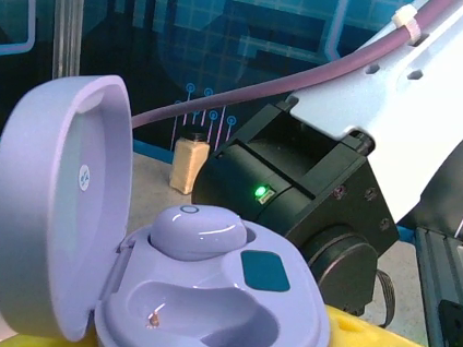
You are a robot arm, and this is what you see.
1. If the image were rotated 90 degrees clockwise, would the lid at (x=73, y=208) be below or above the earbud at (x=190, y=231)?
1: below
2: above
2
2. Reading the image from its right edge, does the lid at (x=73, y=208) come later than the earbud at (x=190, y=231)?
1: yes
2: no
1
